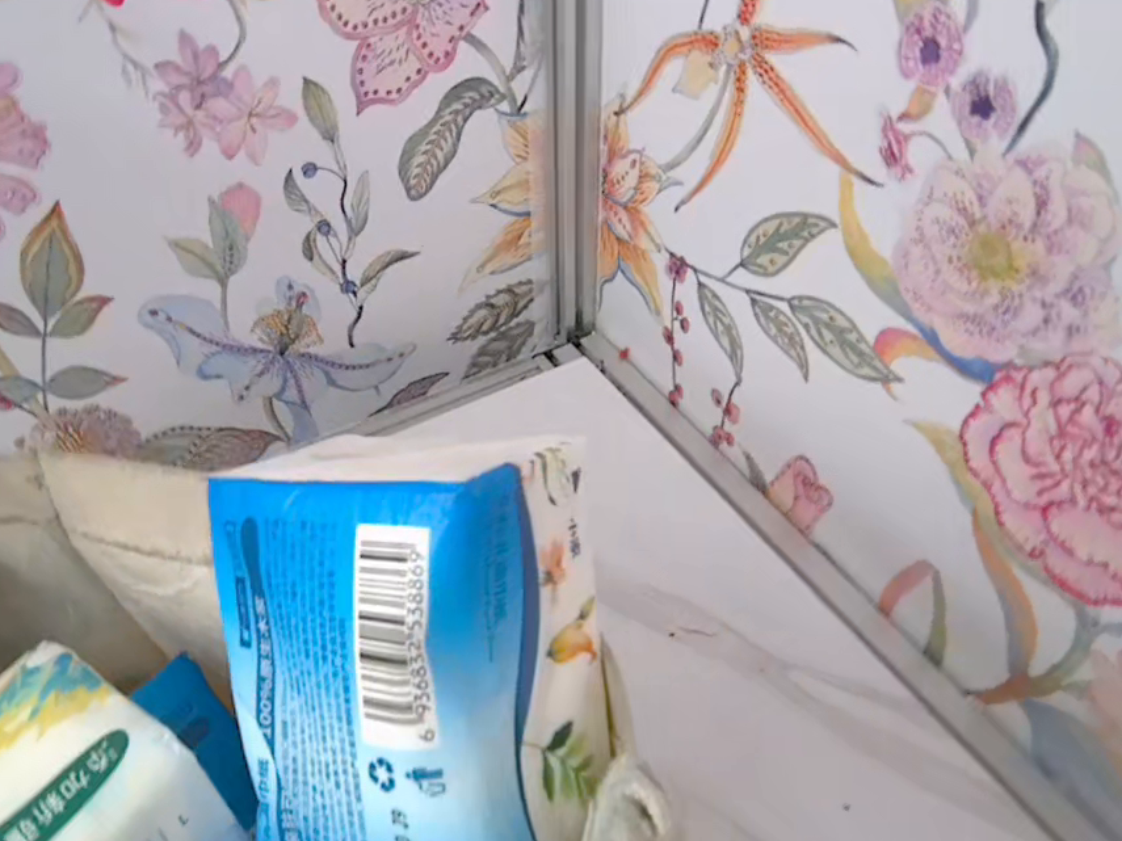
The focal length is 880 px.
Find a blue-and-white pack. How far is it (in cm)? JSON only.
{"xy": [403, 570], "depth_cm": 19.2}
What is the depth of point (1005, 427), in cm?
46.3
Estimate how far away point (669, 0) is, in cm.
58.7
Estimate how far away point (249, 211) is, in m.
0.663
